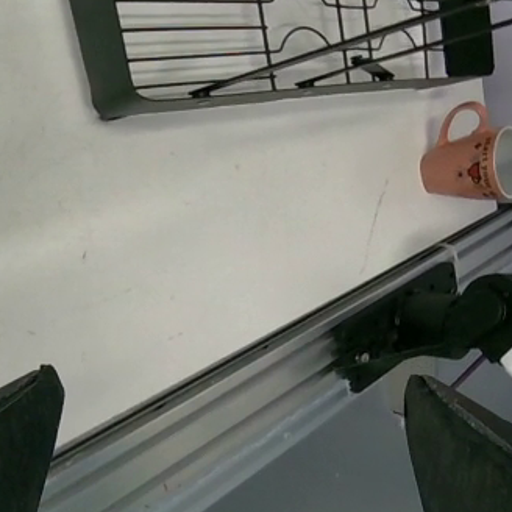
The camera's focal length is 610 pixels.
- fingertip-to-dish rack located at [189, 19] distance (inches): 13.9
